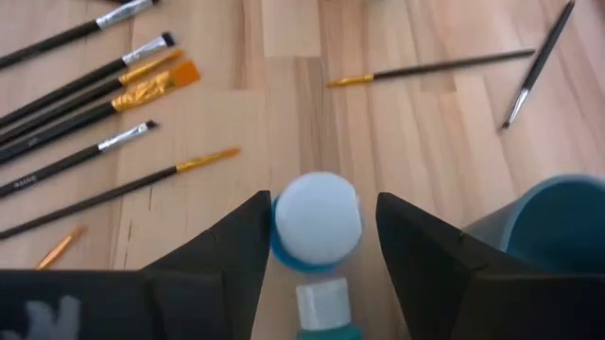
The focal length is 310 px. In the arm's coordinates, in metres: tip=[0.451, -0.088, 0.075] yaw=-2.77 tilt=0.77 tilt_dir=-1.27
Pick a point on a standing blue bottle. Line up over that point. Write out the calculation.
Standing blue bottle: at (317, 229)
Where the gripper would land: (329, 223)
Error right in the picture ≈ -0.006 m
Error up in the picture ≈ -0.005 m
Picture right, in the arm's axes = (cos(yaw), sin(yaw)) = (cos(-2.77), sin(-2.77)) = (-0.932, -0.363)
Picture up, in the arm's axes = (-sin(yaw), cos(yaw)) = (0.363, -0.932)
Move = error right × picture right + error up × picture up = -0.006 × (-0.932, -0.363) + (-0.005) × (0.363, -0.932) = (0.004, 0.007) m
Goal = tip + move = (0.451, -0.088) + (0.004, 0.007) = (0.455, -0.081) m
Distance to move = √(0.004² + 0.007²) = 0.008 m
Already lined up (within 0.02 m)? 0.008 < 0.02, so yes
